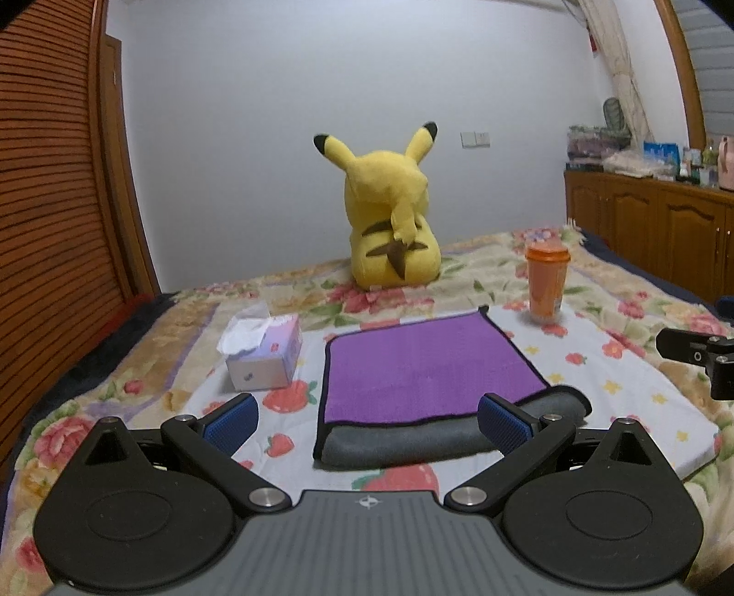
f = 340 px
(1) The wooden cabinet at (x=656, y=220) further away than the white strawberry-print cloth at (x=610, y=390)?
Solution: yep
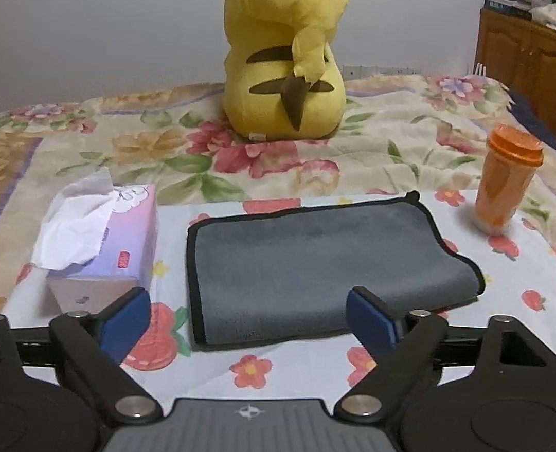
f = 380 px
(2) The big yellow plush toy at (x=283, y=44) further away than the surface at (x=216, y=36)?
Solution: nope
